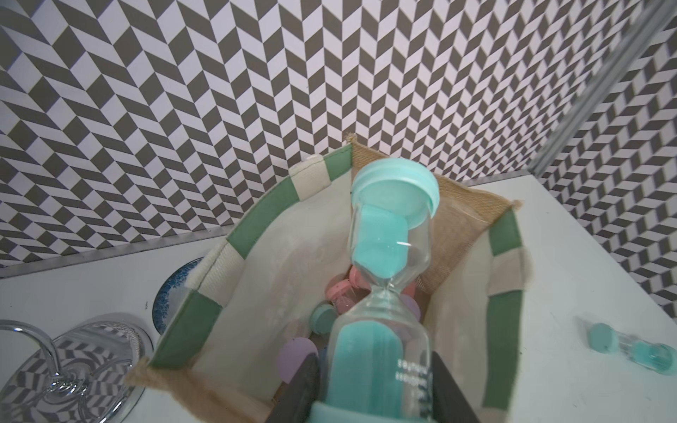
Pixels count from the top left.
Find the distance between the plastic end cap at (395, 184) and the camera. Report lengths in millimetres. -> Roughly 119 millimetres from the viewpoint.
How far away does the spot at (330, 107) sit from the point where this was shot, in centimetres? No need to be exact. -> About 38 centimetres from the camera.
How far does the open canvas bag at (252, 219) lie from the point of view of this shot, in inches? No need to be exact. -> Depth: 8 inches.
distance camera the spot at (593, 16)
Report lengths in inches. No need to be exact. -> I'd estimate 16 inches.
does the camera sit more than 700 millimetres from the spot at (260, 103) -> No
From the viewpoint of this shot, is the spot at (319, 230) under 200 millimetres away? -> No
